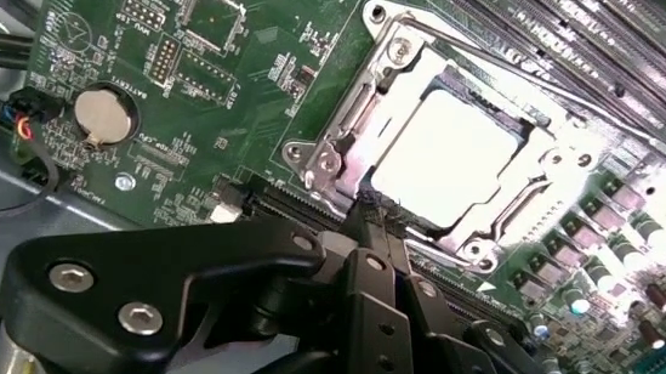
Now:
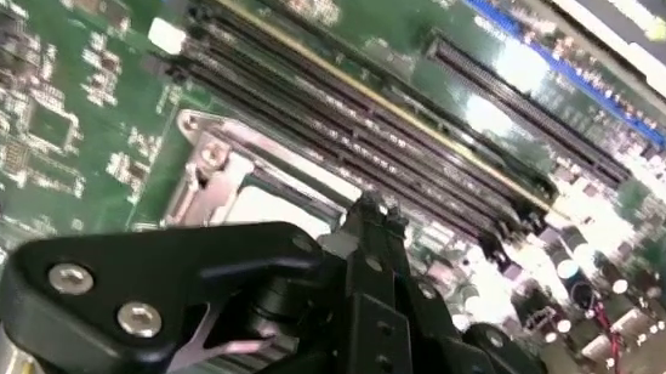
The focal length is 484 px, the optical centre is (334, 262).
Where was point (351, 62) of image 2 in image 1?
out of view
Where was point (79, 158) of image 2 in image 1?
[239, 60]
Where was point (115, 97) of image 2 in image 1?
out of view
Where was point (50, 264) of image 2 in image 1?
on the gripper
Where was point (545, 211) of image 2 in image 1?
out of view
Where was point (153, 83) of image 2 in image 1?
out of view
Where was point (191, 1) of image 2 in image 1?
out of view
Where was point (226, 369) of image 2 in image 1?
hidden
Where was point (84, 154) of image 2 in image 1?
[245, 55]
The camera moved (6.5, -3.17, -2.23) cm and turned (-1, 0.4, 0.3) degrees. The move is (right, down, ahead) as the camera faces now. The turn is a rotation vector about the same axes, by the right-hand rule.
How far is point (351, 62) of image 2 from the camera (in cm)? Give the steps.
In image 1: out of view, so can't triangulate
Depth: about 16.2 cm
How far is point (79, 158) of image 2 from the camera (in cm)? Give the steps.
In image 1: (239, 60)
Lens distortion: small
With the camera's turn undone = (239, 60) rotated by (1, -0.4, -0.3) degrees = (234, 50)
Disparity in x = 234 - 79 = 155 px
Pixels from centre = 234 - 334 = -100 px
Depth = (focal length * move right - pixels from centre * move ahead) / disparity = (484 * 6.5 - (-100) * (-2.23)) / 155 = (3146 - 223) / 155 = 2923 / 155 = 18.9 cm
